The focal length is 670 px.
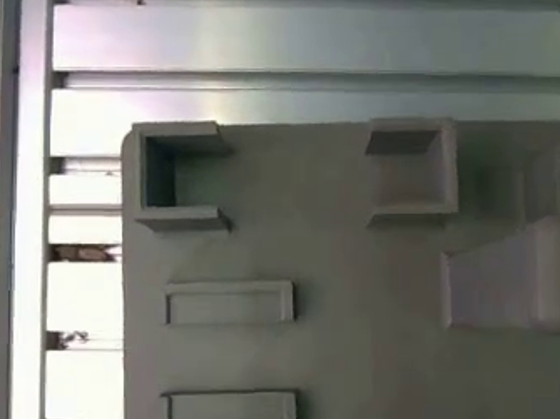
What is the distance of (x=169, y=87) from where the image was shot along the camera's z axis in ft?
1.035

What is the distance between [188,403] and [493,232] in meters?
0.153

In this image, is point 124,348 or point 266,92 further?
point 266,92

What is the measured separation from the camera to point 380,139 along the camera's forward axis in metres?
0.273

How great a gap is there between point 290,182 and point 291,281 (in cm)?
4.4

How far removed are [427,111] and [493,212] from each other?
0.056m

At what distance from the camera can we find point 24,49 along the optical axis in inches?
12.51

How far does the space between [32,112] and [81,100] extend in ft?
0.074

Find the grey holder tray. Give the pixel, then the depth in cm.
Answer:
(335, 346), 28.6 cm

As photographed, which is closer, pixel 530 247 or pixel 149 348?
pixel 530 247

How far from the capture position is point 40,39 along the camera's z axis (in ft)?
1.042

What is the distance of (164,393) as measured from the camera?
285 millimetres

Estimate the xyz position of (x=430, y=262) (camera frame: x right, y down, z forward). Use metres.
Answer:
(0.067, 0.024, 0.290)

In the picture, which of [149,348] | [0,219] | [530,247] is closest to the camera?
[530,247]

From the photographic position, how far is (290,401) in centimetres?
27.3

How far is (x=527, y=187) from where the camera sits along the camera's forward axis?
287 mm

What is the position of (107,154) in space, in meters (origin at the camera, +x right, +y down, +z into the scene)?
(-0.078, -0.025, 0.310)

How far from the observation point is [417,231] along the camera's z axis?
0.960 feet
